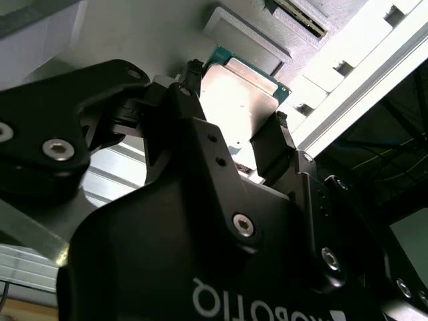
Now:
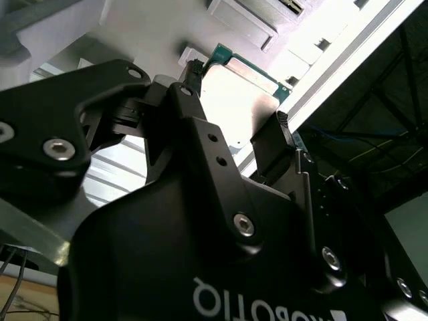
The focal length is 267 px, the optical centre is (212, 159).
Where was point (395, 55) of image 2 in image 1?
hidden
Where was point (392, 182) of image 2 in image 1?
[396, 190]
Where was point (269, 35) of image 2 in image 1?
[281, 61]
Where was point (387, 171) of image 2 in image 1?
[391, 179]
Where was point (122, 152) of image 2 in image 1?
[107, 185]
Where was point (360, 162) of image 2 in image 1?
[363, 170]
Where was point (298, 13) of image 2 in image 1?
[320, 35]
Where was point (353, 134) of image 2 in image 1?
[357, 143]
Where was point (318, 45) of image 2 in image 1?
[338, 69]
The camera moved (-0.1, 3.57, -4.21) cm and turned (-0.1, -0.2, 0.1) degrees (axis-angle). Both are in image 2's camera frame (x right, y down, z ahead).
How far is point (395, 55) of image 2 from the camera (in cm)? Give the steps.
In image 1: hidden, so can't triangulate
Depth ≈ 99.7 cm
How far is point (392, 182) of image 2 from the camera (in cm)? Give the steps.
In image 1: (396, 190)
Lens distortion: small
Corrected for the turn = (396, 190) rotated by (0.1, 0.2, -0.1) degrees = (397, 189)
Parallax in y = 189 - 182 = 7 px, too small to triangulate
Depth ≈ 144.9 cm
